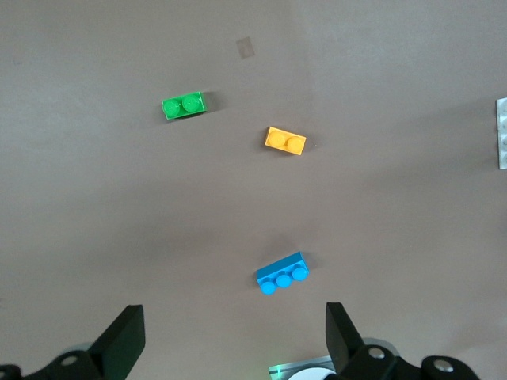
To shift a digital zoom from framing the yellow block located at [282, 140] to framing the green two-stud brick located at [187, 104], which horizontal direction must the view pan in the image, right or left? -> Left
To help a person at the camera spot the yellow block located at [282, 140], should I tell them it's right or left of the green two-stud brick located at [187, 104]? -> Right
